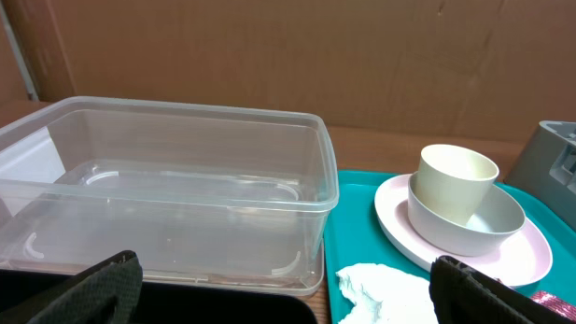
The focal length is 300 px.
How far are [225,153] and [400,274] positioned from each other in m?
0.251

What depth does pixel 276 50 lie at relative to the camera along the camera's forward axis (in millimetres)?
564

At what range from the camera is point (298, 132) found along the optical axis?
0.374 metres

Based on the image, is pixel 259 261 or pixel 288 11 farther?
pixel 288 11

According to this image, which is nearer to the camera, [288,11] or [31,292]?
[31,292]

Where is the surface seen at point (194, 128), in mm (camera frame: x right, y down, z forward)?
(-119, -43, 385)

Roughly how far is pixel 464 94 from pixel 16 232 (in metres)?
0.686

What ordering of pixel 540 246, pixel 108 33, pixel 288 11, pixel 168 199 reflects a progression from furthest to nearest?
pixel 108 33 > pixel 288 11 > pixel 540 246 > pixel 168 199

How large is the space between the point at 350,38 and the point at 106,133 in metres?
0.423

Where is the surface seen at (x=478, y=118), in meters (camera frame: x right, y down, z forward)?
(0.380, -0.088, 0.602)

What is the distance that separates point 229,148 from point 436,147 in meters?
0.250

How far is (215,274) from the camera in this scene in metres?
0.283

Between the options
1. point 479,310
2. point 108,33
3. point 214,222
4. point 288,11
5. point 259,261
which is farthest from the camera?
point 108,33

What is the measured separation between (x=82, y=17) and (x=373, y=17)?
53.9 centimetres

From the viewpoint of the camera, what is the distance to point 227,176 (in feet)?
1.375

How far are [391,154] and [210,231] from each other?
377 millimetres

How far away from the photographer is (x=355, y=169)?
48.0 centimetres

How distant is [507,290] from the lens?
0.070 meters

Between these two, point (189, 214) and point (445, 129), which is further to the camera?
point (445, 129)

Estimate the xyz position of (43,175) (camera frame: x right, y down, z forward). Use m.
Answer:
(-0.268, 0.014, 0.328)

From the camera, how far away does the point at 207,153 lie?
403 millimetres

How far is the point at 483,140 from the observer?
0.608 m

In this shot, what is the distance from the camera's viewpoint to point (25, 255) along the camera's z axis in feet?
0.907
